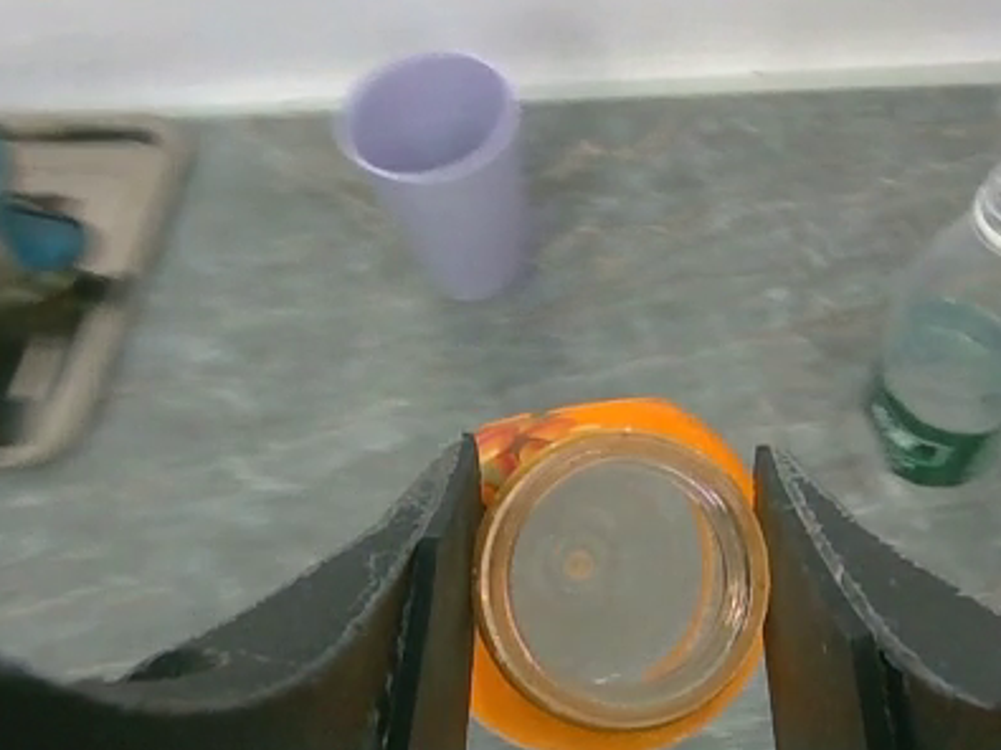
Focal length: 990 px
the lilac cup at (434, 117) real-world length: 130mm
